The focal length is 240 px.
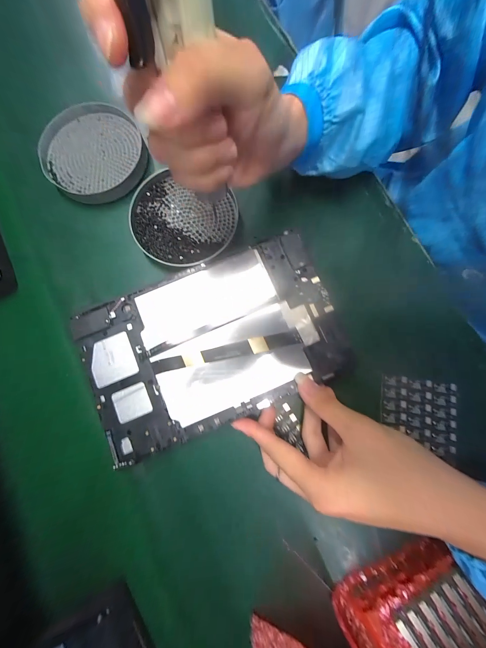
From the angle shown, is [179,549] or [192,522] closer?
[179,549]

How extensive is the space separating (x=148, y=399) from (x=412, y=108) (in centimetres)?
38.1

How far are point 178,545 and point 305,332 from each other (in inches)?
11.82

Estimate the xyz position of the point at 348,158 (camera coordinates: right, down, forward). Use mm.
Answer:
(98, -152, 221)

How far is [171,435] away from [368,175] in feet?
1.131

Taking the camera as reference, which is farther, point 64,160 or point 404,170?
point 404,170

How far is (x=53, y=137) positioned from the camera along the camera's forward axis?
28.4 cm

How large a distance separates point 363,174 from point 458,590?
414mm

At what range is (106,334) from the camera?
23.5 cm

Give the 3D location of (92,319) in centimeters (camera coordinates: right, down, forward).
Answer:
(-14.7, -0.4, 23.3)

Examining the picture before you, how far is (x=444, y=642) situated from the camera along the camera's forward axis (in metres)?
0.200

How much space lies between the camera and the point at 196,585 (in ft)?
0.833

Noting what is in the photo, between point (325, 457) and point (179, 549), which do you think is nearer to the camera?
point (325, 457)

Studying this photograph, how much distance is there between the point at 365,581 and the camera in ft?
0.734

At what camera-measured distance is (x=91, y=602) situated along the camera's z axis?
0.226 metres

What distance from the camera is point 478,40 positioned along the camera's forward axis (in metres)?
0.214

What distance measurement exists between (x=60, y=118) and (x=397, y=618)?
608 mm

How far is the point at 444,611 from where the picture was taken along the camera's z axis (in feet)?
0.663

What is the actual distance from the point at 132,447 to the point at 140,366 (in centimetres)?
7.3

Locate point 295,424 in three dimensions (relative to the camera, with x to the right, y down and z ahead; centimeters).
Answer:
(5.3, 10.2, 24.2)

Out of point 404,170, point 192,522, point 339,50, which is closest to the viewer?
point 339,50

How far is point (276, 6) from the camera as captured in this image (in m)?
0.483

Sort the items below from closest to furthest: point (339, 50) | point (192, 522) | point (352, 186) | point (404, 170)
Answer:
point (339, 50), point (352, 186), point (192, 522), point (404, 170)
